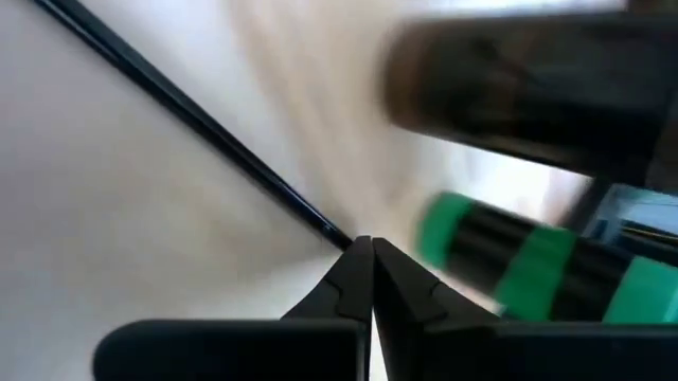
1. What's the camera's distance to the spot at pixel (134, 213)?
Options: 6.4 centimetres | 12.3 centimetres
6.4 centimetres
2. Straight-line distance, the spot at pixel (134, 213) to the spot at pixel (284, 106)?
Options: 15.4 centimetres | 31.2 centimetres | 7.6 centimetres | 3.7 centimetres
3.7 centimetres
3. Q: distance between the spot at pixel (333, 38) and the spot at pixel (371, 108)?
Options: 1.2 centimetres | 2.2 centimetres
2.2 centimetres
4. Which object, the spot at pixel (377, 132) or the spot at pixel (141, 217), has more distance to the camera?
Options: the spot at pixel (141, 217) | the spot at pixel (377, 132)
the spot at pixel (377, 132)
